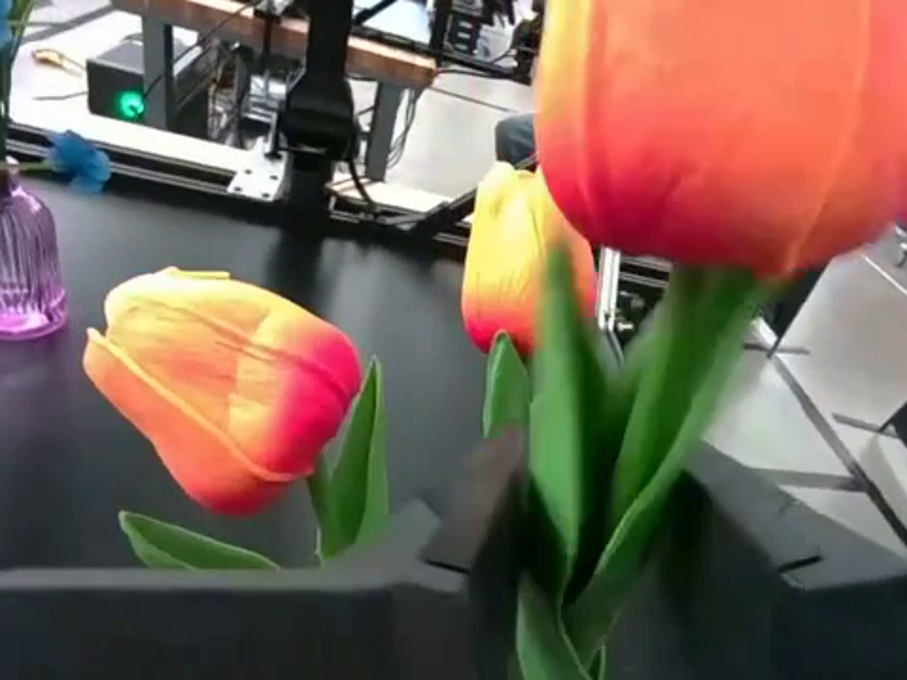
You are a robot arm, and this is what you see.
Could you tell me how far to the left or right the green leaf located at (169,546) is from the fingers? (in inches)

I'd say 3 in to the left.

